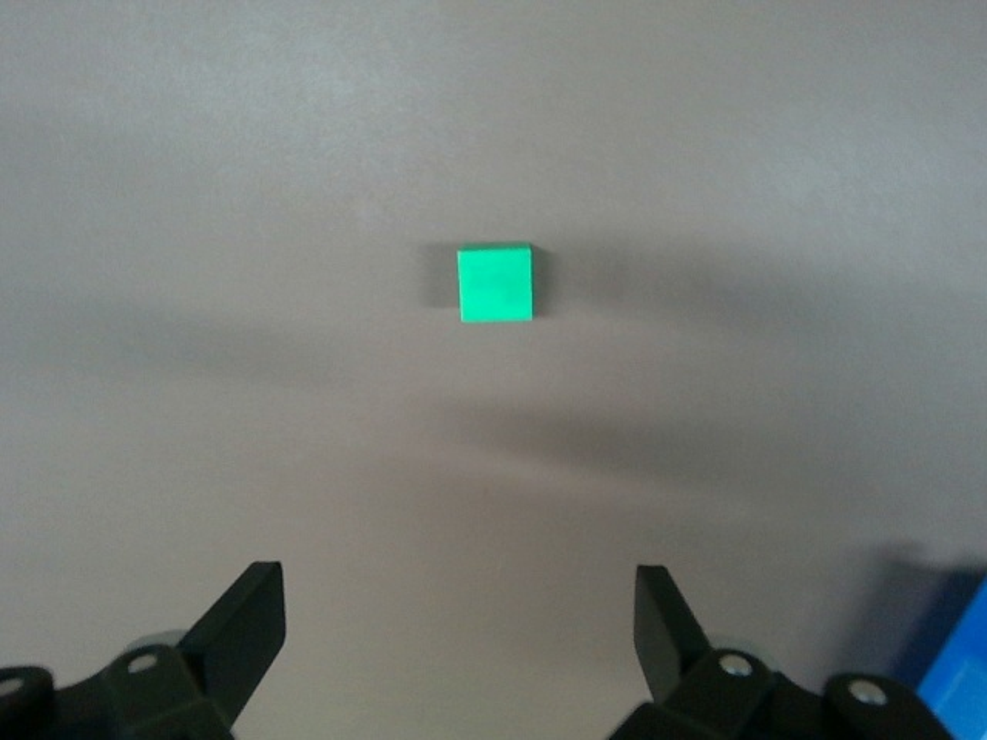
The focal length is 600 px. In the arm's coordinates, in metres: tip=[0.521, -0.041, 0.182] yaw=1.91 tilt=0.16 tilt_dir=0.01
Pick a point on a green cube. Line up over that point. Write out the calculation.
Green cube: pixel (495, 270)
Where the gripper would land: (495, 415)
Error right in the picture ≈ 0.004 m
Error up in the picture ≈ 0.081 m
Picture right, in the arm's axes = (cos(yaw), sin(yaw)) = (cos(1.91), sin(1.91)) = (-0.333, 0.943)
Picture up, in the arm's axes = (-sin(yaw), cos(yaw)) = (-0.943, -0.333)
Move = error right × picture right + error up × picture up = 0.004 × (-0.333, 0.943) + 0.081 × (-0.943, -0.333) = (-0.078, -0.023) m
Target = tip + move = (0.521, -0.041) + (-0.078, -0.023) = (0.443, -0.064) m
Length of the move = √((-0.078)² + (-0.023)²) = 0.081 m
Lined up to begin with (within 0.02 m)? 0.081 ≥ 0.02, so no
